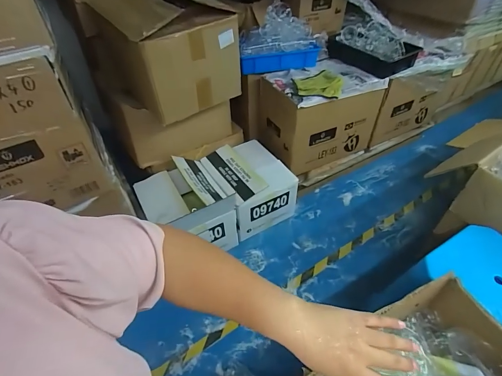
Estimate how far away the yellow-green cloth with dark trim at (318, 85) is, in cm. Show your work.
Edges: (292, 81), (343, 84)
Real span: about 23.3 cm
Span in the image = sqrt((343 - 292)^2 + (84 - 81)^2) = 51 px
Focal length: about 300 px
Depth = focal length * real span / span in the image = 300 * 23.3 / 51 = 137.1 cm
